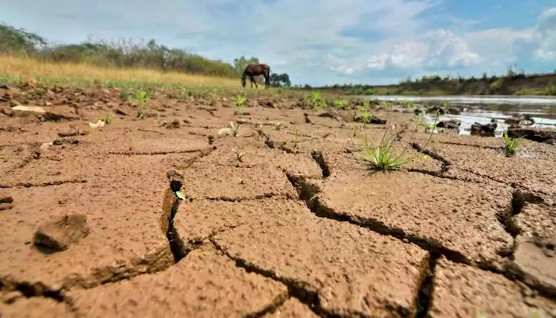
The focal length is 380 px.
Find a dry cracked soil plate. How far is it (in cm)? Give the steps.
Position in the image: (420, 210)
Endpoints: (299, 183), (510, 235)
Size in the image = sqrt((510 - 299)^2 + (235 - 183)^2) = 217 px
Real size: about 41.4 cm
Distance = focal length * real size / size in the image = 380 * 41.4 / 217 = 72.5 cm
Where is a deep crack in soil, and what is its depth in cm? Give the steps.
Position in the image: (170, 215)
Endpoints: (172, 170), (174, 262)
Size in the image = sqrt((174 - 172)^2 + (262 - 170)^2) = 92 px
Real size: about 17.6 cm
Distance = focal length * real size / size in the image = 380 * 17.6 / 92 = 72.7 cm
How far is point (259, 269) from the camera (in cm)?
55.4
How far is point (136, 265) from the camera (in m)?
0.554
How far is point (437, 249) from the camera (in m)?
0.602
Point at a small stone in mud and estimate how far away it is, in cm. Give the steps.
Position in the image: (61, 232)
Endpoints: (33, 242), (87, 223)
Size in the image = sqrt((87 - 33)^2 + (242 - 223)^2) = 57 px
Real size: about 8.8 cm
Distance = focal length * real size / size in the image = 380 * 8.8 / 57 = 58.7 cm
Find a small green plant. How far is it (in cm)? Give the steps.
Position in the image: (387, 153)
Endpoints: (365, 161), (432, 135)
Size in the image = sqrt((432 - 365)^2 + (161 - 135)^2) = 72 px
Real size: about 19.3 cm
Distance = focal length * real size / size in the image = 380 * 19.3 / 72 = 101.9 cm
